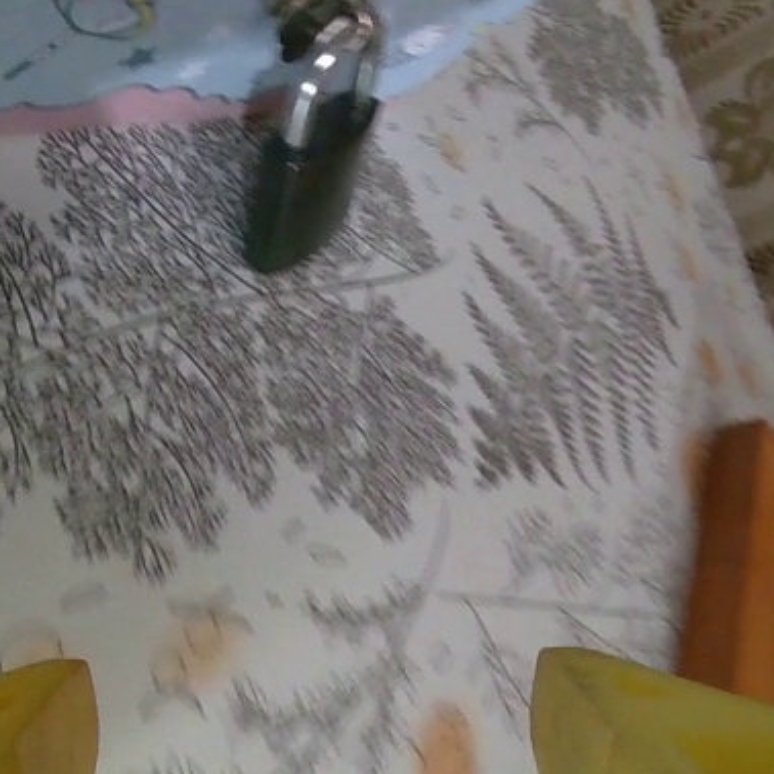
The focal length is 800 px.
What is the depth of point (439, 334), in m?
0.20
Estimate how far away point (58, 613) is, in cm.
12.2
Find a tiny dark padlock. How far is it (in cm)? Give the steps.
Pixel: (314, 156)
Edge pixels: (277, 270), (359, 2)
Apparent size = sqrt((359 - 277)^2 + (270 - 2)^2) = 280 px
Physical size ≈ 5.2 cm
Distance = focal length * physical size / apparent size = 800 * 5.2 / 280 = 14.9 cm
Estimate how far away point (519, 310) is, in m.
0.23
